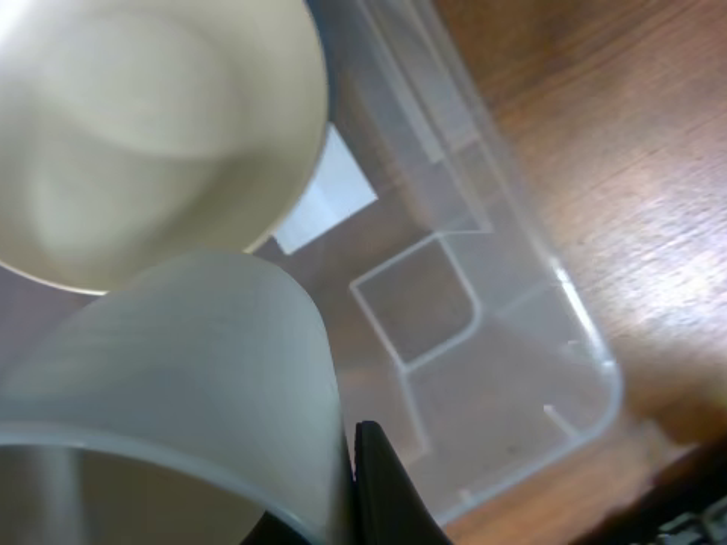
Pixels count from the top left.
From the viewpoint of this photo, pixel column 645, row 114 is 34.2 cm away.
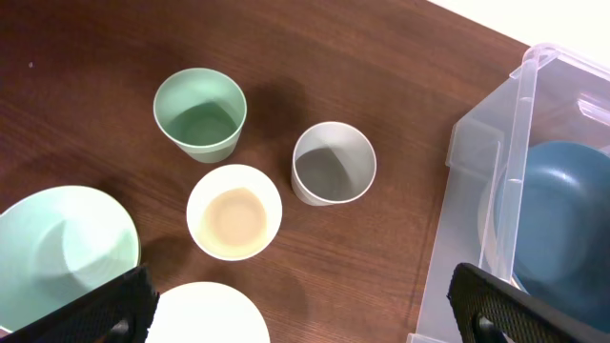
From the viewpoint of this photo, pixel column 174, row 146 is 34.1 cm away.
